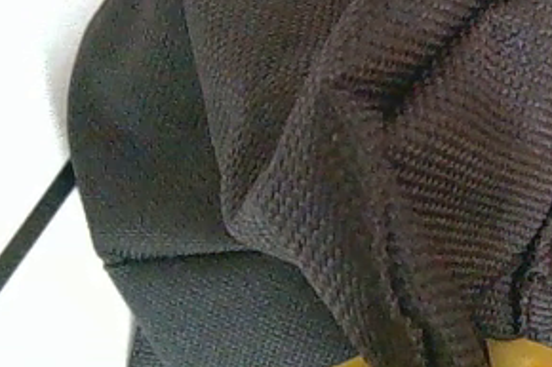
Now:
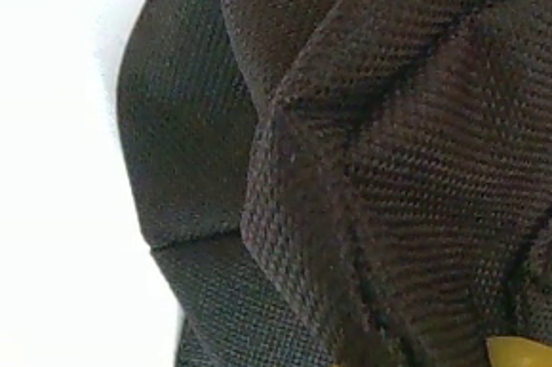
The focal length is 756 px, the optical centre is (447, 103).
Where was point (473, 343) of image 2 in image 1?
on the gripper
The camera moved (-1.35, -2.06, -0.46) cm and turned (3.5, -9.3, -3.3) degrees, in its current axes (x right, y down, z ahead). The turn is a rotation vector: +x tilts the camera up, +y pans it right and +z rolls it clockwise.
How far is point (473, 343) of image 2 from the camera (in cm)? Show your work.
Match in image 1: it moves with the camera, so can't triangulate
Depth: about 8.2 cm
